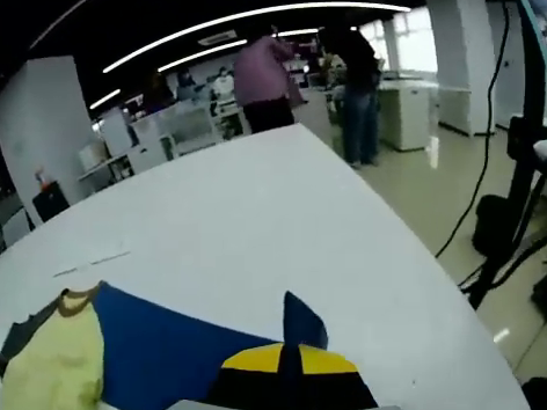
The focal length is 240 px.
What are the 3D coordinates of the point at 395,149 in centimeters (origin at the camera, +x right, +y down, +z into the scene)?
(134.2, -64.1, 245.4)

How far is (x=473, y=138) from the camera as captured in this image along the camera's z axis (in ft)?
8.252

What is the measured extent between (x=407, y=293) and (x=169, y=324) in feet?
0.852

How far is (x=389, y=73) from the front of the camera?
349.7cm

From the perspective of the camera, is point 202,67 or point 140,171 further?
point 202,67

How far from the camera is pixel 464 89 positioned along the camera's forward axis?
2285 millimetres

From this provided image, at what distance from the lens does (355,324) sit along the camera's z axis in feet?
0.644

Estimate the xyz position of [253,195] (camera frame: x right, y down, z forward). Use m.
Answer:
(-0.039, -0.019, 0.472)

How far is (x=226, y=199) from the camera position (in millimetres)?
482

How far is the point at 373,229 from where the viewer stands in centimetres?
30.7

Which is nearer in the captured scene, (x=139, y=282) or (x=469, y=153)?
(x=139, y=282)

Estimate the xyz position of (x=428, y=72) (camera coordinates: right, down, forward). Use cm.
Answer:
(281.6, -259.4, 345.5)

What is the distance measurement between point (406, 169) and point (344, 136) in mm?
656

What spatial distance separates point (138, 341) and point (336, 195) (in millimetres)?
363

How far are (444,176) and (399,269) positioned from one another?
2106mm

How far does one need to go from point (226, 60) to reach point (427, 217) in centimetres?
563.7

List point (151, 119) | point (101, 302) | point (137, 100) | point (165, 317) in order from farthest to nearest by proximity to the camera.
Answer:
point (137, 100) > point (151, 119) > point (101, 302) > point (165, 317)

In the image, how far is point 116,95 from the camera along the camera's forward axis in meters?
4.208

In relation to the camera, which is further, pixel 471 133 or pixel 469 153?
pixel 471 133

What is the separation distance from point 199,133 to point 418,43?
4.412 meters

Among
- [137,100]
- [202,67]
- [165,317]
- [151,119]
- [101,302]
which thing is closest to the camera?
[165,317]

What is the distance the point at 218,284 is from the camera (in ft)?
0.939

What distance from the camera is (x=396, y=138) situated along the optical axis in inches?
92.92
